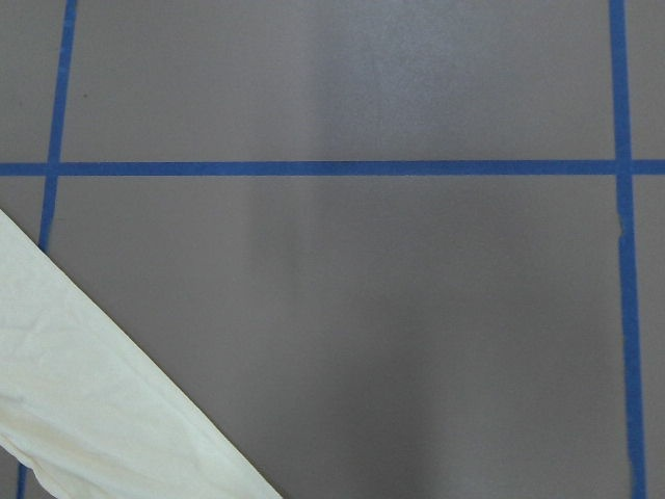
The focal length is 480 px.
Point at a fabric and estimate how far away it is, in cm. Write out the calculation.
Position in the image: (102, 426)
Edge pixels: (28, 465), (142, 351)
Size in the image = √((142 - 28)² + (465 - 351)²) = 161 px
Physical size ≈ 11.2 cm
Depth = focal length × physical size / size in the image = 480 × 11.2 / 161 = 33.4 cm
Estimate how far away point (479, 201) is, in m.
0.319
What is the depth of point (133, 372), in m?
0.332
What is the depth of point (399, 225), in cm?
32.4
